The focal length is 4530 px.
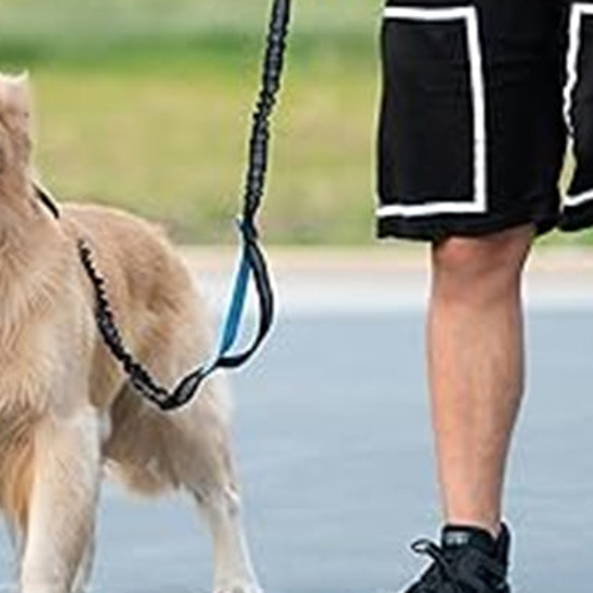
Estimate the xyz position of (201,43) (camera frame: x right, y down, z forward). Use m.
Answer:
(-0.63, -1.68, 30.12)

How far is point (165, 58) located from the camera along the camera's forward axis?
29759 mm

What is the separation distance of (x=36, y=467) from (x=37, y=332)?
0.25 m

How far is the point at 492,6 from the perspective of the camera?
768cm

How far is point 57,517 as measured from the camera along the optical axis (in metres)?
8.16

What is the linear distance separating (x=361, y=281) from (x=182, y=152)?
6058 mm

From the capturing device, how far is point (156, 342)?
28.9 ft

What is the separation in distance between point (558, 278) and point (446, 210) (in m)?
9.80

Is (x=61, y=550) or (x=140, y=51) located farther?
(x=140, y=51)

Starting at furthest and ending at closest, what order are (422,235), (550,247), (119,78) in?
(119,78) > (550,247) > (422,235)

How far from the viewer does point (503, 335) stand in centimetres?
783

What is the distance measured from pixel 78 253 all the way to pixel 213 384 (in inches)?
26.0

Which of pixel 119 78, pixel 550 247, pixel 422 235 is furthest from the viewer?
pixel 119 78

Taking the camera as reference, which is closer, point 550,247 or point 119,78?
point 550,247

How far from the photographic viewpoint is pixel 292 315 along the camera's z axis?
52.9ft

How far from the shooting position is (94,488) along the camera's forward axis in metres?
8.26

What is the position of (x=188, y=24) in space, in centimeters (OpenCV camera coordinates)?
(-74, -185, 3074)

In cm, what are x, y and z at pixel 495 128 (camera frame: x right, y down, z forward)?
(34, -29, 769)

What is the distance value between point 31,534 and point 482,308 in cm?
96

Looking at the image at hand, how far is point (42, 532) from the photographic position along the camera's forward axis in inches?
321

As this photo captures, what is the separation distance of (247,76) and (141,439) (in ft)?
63.1

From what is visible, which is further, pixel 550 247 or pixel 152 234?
pixel 550 247

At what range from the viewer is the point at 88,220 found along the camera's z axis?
8661 mm
